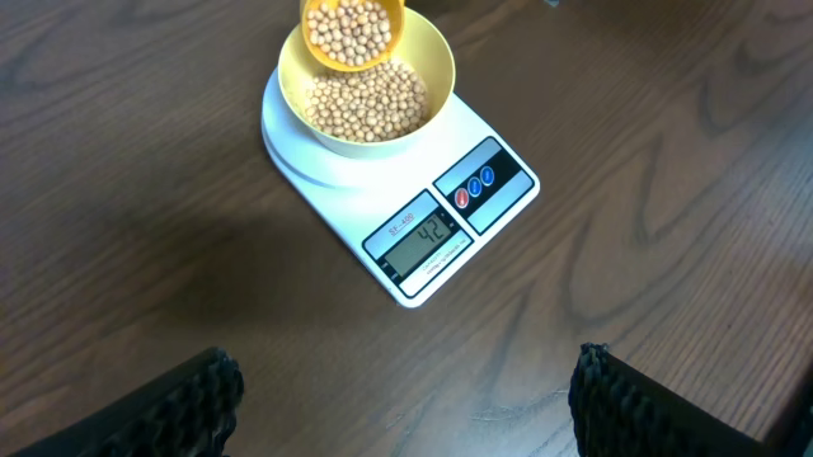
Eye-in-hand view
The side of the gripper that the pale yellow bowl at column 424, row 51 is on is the right.
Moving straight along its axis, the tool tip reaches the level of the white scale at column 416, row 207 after 9 in.
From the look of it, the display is 12 in from the camera.
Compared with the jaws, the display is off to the right.
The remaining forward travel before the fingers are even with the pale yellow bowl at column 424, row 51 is 11 in.
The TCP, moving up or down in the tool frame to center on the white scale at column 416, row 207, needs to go 2 in down.
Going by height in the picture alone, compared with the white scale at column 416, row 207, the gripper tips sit lower.
